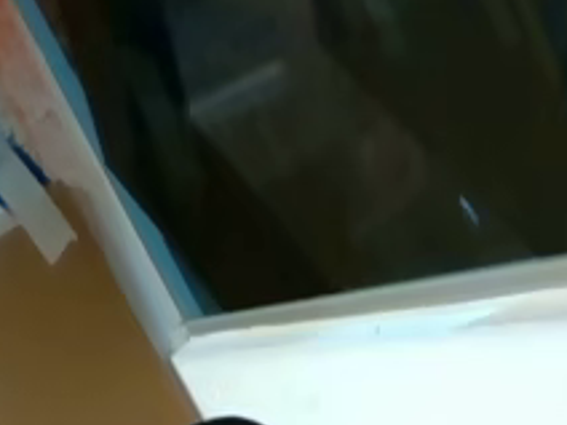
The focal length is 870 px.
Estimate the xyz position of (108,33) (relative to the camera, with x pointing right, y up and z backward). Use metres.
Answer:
(-0.204, 0.208, -0.997)

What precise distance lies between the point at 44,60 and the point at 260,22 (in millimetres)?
291

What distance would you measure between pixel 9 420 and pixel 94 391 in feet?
0.363

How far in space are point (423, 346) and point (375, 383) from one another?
83 mm

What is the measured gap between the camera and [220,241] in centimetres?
100.1

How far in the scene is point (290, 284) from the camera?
941 mm

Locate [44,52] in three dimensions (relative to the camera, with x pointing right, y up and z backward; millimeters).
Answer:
(-298, 201, -1057)

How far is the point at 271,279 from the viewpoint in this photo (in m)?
0.958

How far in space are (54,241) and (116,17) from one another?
272mm

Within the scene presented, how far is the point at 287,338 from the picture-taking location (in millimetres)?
887

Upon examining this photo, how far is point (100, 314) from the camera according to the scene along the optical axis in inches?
40.53

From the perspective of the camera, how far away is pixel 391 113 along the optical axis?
3.153 feet

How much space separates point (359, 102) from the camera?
936mm

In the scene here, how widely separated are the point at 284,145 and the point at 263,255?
0.121m

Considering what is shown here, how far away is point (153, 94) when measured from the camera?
987 millimetres

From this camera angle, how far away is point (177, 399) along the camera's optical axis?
1065 millimetres

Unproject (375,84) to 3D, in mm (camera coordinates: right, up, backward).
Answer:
(94, 139, -997)

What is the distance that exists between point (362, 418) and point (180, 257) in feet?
1.087
